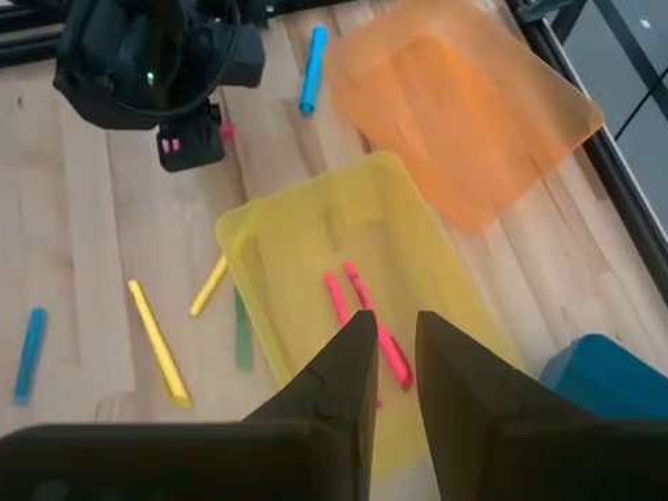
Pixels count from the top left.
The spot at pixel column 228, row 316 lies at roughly 0.447 m from the camera.
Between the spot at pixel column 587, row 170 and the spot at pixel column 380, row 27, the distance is 0.293 m.
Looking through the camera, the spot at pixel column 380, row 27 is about 0.528 m away.
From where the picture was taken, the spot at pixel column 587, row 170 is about 0.503 m away.
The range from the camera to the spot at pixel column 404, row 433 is 0.406 m.
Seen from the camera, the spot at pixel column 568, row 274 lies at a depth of 0.459 m.
